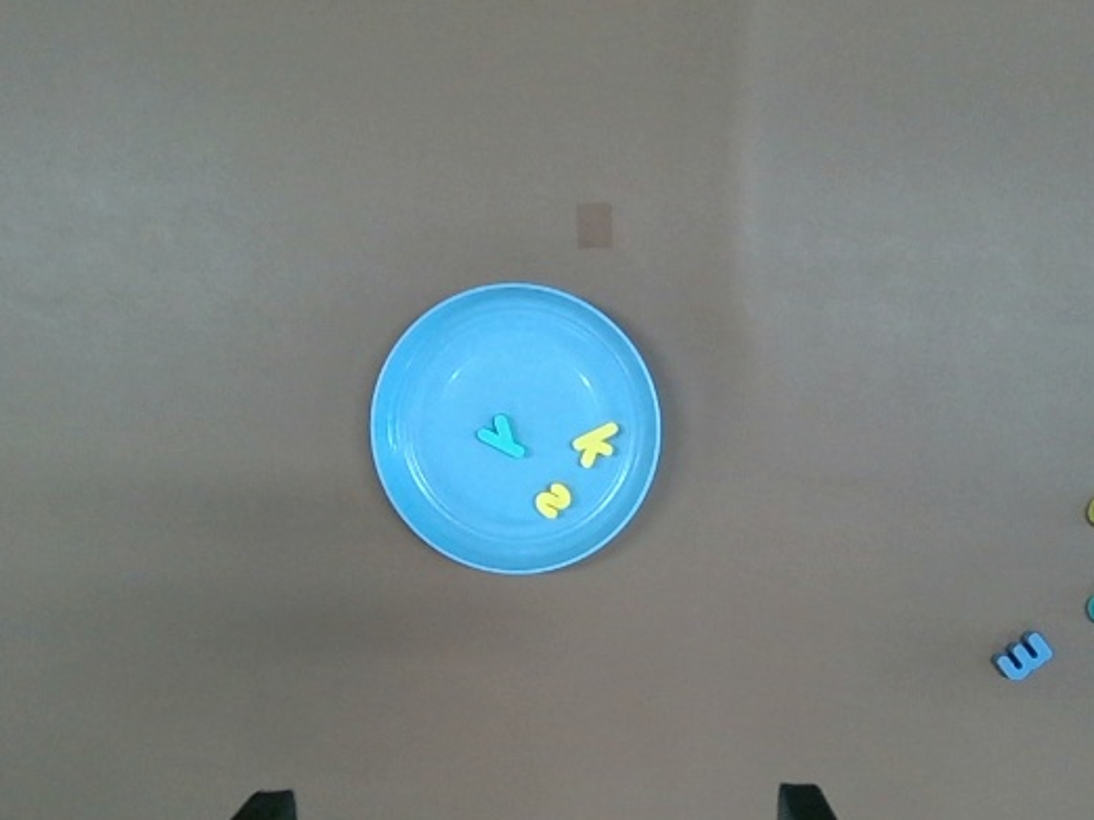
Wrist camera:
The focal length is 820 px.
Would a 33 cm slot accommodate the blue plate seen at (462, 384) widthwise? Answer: yes
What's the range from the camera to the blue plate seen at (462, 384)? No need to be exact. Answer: 56 cm
